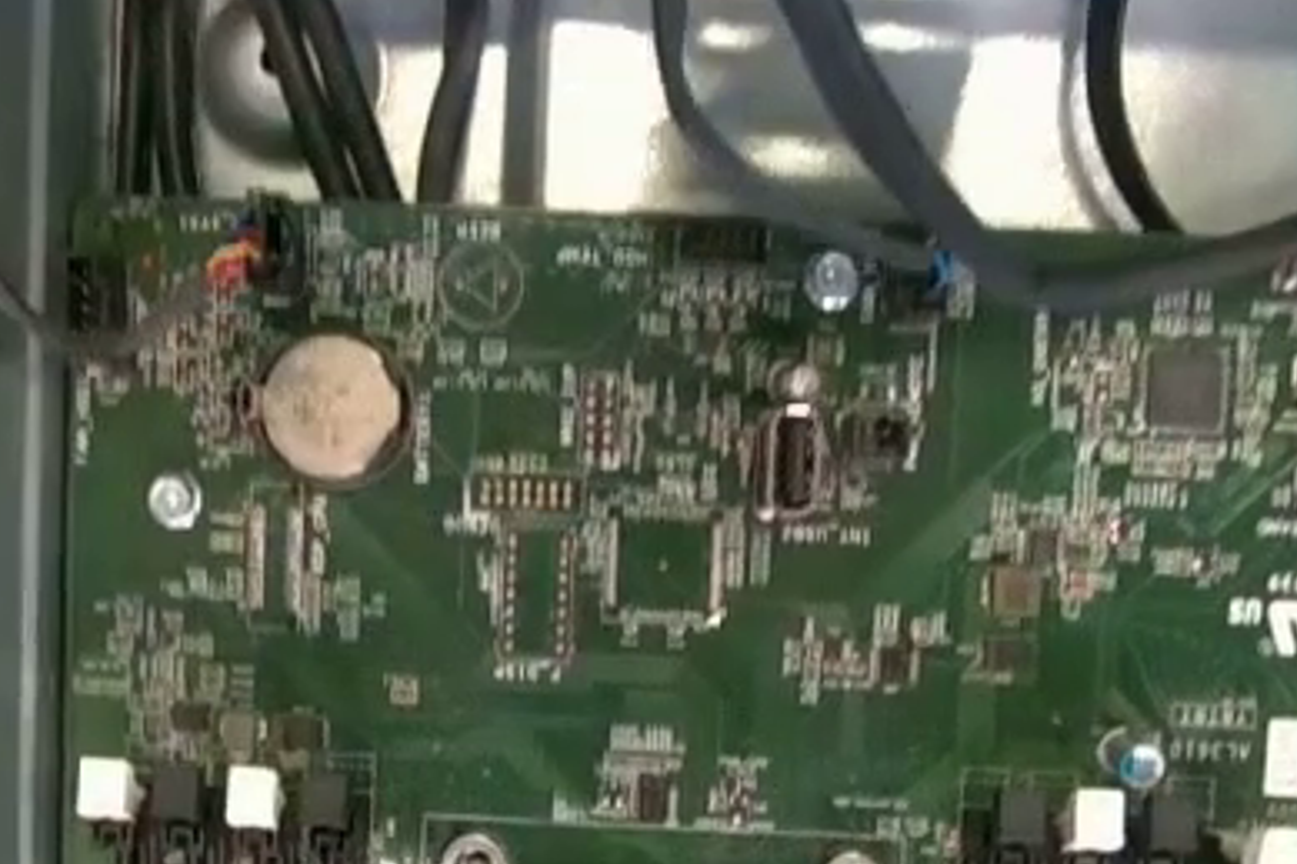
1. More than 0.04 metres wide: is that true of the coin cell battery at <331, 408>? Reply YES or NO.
NO.
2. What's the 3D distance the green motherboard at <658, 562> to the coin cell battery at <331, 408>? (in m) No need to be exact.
0.05 metres.
